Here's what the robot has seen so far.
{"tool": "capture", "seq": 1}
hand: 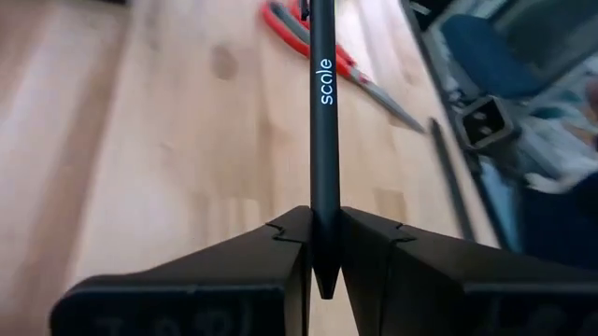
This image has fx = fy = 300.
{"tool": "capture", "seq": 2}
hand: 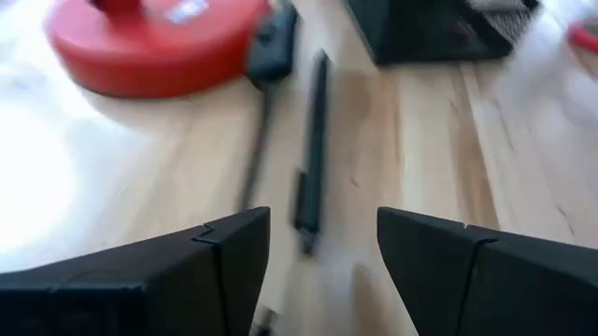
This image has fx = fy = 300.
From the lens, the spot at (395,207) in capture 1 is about 24.3 cm away.
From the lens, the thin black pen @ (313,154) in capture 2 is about 16.1 cm away.
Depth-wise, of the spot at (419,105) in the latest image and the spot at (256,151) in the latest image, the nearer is the spot at (256,151) in the latest image.
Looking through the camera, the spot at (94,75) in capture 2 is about 18.4 cm away.
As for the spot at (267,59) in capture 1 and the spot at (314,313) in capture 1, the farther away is the spot at (267,59) in capture 1.
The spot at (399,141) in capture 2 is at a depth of 17.5 cm.
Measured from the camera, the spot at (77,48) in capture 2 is 18.1 cm away.
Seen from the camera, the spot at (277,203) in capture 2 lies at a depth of 14.8 cm.
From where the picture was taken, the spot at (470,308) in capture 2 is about 6.3 cm away.
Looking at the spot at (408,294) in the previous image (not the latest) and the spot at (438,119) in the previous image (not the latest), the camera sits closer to the spot at (408,294) in the previous image (not the latest).
